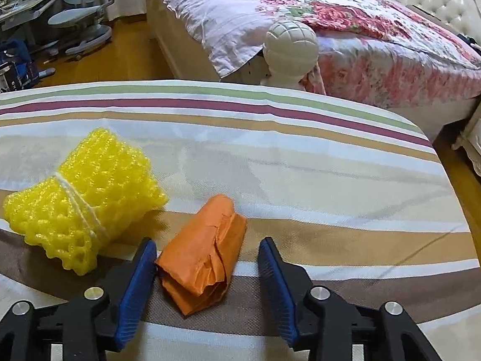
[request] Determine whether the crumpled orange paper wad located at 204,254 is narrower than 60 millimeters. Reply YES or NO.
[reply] YES
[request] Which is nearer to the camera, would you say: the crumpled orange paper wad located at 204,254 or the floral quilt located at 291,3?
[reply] The crumpled orange paper wad
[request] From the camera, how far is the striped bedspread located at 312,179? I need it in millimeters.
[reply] 153 millimeters
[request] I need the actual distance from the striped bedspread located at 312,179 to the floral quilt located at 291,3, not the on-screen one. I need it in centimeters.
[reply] 49.9 centimeters
